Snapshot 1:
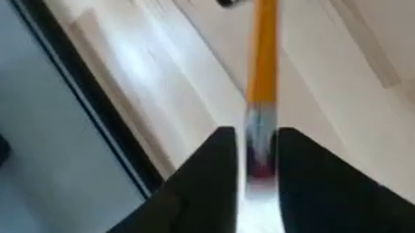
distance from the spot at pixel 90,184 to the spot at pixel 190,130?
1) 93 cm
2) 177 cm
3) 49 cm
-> 2
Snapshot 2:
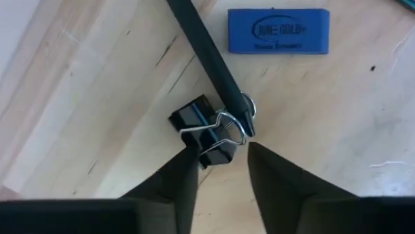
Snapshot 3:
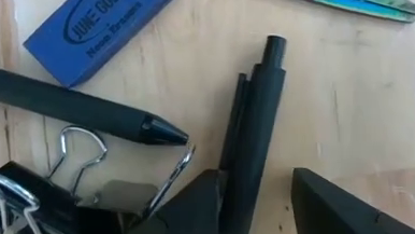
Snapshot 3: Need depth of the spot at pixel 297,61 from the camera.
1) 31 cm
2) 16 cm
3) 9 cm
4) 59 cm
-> 3
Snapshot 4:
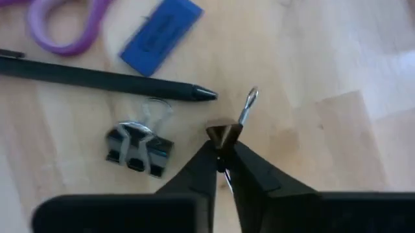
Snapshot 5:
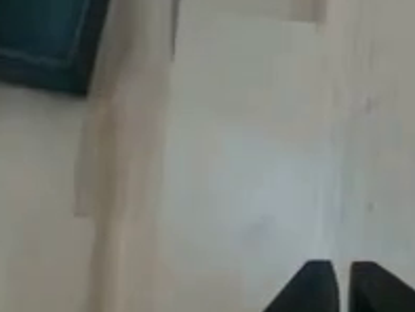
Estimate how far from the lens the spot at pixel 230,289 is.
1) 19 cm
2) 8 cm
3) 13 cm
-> 1
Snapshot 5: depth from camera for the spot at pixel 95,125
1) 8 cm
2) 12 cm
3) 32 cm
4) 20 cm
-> 4
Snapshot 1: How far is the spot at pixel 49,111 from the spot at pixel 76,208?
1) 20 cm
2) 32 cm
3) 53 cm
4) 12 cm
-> 3
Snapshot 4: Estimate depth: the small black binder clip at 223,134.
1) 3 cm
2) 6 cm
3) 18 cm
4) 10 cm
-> 4
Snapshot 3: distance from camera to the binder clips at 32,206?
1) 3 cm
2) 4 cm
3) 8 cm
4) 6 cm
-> 3
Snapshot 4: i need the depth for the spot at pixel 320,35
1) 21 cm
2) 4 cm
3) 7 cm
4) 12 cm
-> 4
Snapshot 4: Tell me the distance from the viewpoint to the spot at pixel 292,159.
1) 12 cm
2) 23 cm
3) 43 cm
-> 1
